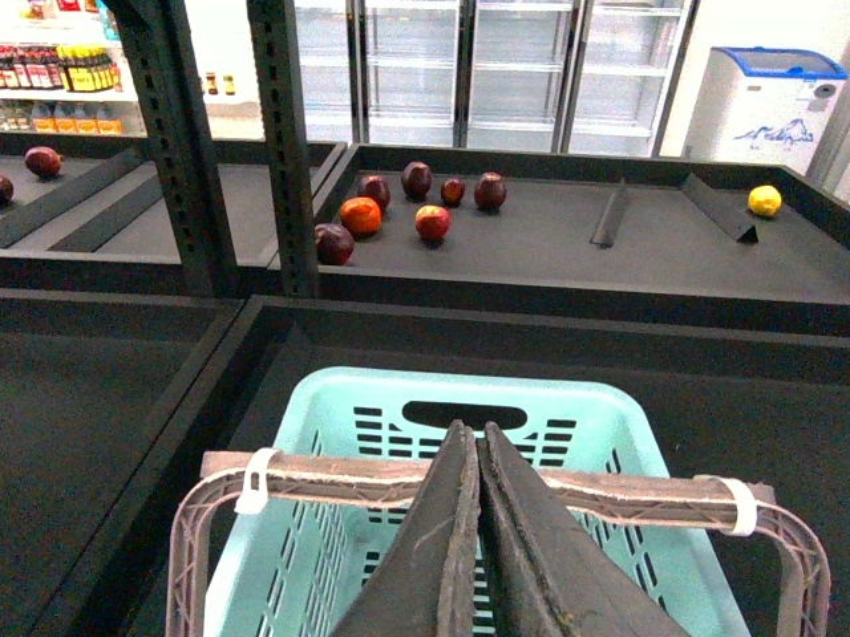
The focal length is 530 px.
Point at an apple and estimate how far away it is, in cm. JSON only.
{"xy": [432, 218], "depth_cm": 112.8}
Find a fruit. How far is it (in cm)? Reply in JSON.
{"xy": [417, 173], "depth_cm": 131.8}
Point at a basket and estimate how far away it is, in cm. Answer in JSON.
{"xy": [296, 560], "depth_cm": 37.0}
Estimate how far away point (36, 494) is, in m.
0.577
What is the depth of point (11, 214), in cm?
110.7
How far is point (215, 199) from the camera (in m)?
0.771
